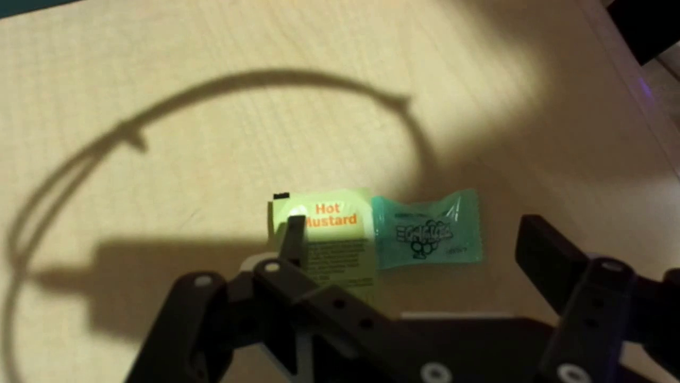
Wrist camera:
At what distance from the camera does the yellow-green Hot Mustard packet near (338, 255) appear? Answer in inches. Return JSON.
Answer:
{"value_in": 7.0}
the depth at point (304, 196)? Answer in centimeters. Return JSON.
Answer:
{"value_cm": 19.1}
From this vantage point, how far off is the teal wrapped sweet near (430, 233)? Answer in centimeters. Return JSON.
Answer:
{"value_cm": 19.2}
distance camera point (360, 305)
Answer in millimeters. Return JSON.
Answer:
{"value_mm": 91}
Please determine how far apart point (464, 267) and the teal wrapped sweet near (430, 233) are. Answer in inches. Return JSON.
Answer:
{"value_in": 1.1}
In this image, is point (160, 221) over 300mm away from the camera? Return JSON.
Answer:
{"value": false}
